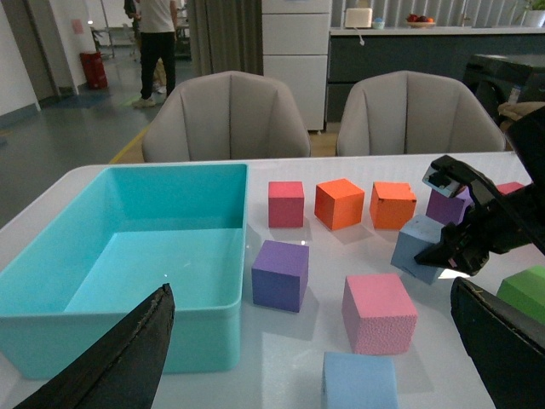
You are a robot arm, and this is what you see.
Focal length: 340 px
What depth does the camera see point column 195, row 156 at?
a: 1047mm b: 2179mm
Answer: a
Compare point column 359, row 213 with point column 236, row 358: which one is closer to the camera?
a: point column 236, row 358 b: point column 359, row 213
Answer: a
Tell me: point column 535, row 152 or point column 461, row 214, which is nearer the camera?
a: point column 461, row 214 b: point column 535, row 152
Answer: b
